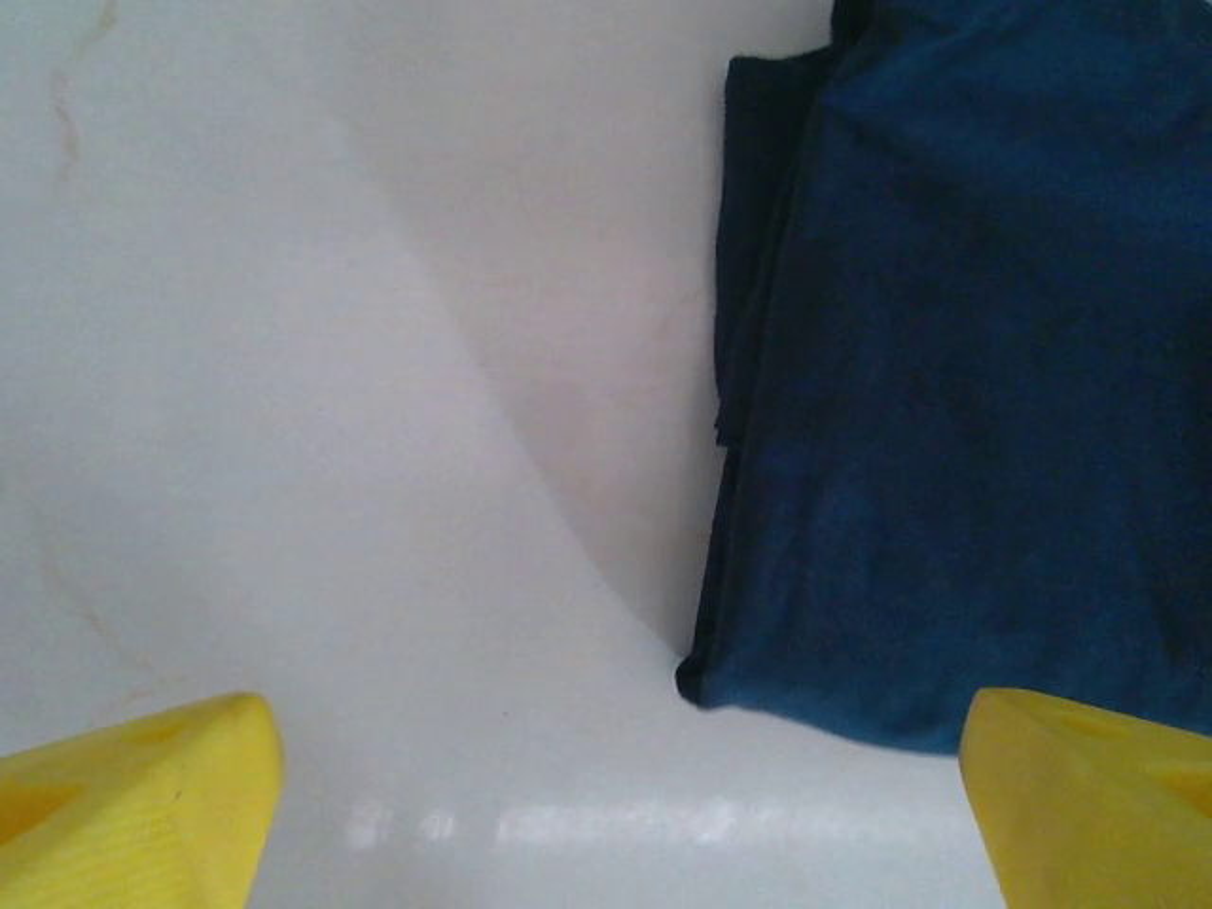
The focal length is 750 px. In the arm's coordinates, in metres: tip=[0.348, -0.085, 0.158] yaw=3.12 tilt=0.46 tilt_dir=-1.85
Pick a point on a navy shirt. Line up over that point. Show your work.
Navy shirt: at (947, 379)
Spot straight below the gripper: (563, 565)
Gap right in the image: about 0.111 m
Gap up in the image: about 0.054 m
Image right, in the arm's axes = (cos(yaw), sin(yaw)) = (cos(3.12), sin(3.12)) = (-1.000, 0.022)
Image up, in the arm's axes = (-sin(yaw), cos(yaw)) = (-0.022, -1.000)
Move = gap right * image right + gap up * image up = 0.111 * (-1.000, 0.022) + 0.054 * (-0.022, -1.000) = (-0.112, -0.052) m
New position = tip + move = (0.348, -0.085) + (-0.112, -0.052) = (0.236, -0.137) m
Length of the move = sqrt((-0.112)^2 + (-0.052)^2) = 0.123 m
Lined up before the move (within 0.02 m)? 0.123 >= 0.02, so no
